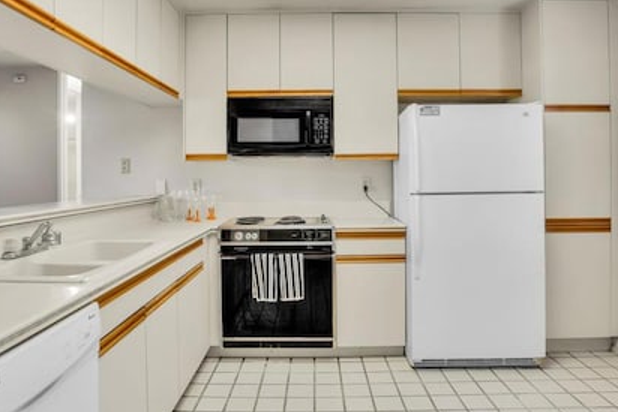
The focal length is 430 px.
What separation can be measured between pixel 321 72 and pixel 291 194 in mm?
997

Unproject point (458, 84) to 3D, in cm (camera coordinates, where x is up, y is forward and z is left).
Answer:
(91, 311, -110)

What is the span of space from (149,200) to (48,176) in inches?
73.2

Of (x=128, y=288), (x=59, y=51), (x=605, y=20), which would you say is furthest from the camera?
(x=605, y=20)

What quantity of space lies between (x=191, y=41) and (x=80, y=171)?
1.40 metres

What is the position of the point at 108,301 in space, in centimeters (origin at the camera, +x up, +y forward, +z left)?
(-30, 140, 65)

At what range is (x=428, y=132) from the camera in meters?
2.65

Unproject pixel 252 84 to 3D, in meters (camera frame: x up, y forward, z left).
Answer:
(0.90, 3.09, 0.42)

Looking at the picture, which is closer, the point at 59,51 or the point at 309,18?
the point at 59,51

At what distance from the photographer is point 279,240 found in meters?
2.89

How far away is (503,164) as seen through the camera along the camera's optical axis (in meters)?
2.67

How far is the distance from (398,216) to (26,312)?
261 centimetres

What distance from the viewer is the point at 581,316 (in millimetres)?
2977

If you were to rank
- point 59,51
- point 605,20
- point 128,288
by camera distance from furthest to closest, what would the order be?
point 605,20 > point 59,51 > point 128,288

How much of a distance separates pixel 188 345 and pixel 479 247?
182 cm

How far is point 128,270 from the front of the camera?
1.51 meters

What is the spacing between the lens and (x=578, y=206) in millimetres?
2923

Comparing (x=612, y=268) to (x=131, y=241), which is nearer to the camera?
(x=131, y=241)

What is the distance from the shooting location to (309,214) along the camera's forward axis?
3.49 meters

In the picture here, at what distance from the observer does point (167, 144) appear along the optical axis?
3.44 metres

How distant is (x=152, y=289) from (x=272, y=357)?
1.40 meters

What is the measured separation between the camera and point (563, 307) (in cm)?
298
